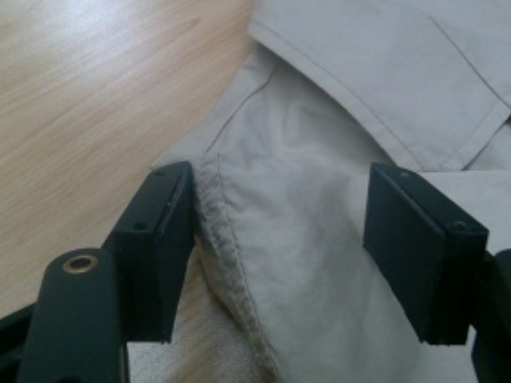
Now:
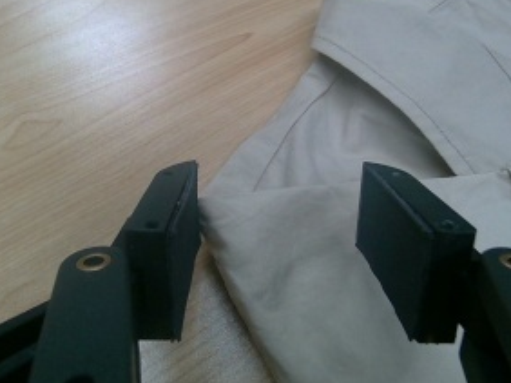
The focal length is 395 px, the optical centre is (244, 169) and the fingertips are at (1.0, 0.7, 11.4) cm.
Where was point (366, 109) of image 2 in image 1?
[305, 101]
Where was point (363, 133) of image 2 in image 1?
[302, 126]
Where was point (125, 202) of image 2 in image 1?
[65, 222]
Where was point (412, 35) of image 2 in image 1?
[351, 13]
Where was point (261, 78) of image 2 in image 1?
[208, 71]
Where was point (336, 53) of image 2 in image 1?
[270, 40]
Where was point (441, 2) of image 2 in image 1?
out of view
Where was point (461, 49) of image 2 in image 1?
[404, 25]
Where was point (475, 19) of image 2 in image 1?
out of view
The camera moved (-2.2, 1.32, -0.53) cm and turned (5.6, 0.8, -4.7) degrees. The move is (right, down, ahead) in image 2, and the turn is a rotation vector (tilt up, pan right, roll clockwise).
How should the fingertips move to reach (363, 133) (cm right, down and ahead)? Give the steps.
Same point in image 1: (302, 126)
Lens distortion: small
Corrected for the turn = (302, 126) rotated by (-5.6, -0.8, 4.7) degrees = (298, 169)
Parallax in x = 298 − 363 = -65 px
Pixels from centre = 298 − 244 = 54 px
Depth = (focal length × move right − pixels from centre × move ahead) / parallax = (395 × (-2.2) − 54 × (-0.53)) / (-65) = (-869 − (-28.62)) / (-65) = -840.38 / (-65) = 12.9 cm
Right of the camera = (x − centre x) × depth / focal length = (363 − 244) × 12.9 / 395 = 3.9 cm
Down from the camera = (y − centre y) × depth / focal length = (133 − 169) × 12.9 / 395 = -1.2 cm
Offset = (right, down, depth) − fingertips = (3.9, -1.2, 12.9) − (1.0, 0.7, 11.4) = (2.9, -1.9, 1.5) cm
Between the fingers? no
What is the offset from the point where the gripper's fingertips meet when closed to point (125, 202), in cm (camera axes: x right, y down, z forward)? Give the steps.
Same point in image 1: (65, 222)
Lens distortion: small
Corrected for the turn = (65, 222) rotated by (-5.6, -0.8, 4.7) degrees = (50, 247)
Parallax in x = 50 − 125 = -75 px
Pixels from centre = 50 − 244 = -194 px
Depth = (focal length × move right − pixels from centre × move ahead) / parallax = (395 × (-2.2) − (-194) × (-0.53)) / (-75) = (-869 − 102.82) / (-75) = -971.82 / (-75) = 13.0 cm
Right of the camera = (x − centre x) × depth / focal length = (125 − 244) × 13.0 / 395 = -3.9 cm
Down from the camera = (y − centre y) × depth / focal length = (202 − 169) × 13.0 / 395 = 1.1 cm
Offset = (right, down, depth) − fingertips = (-3.9, 1.1, 13.0) − (1.0, 0.7, 11.4) = (-4.9, 0.4, 1.6) cm
Between the fingers? maybe
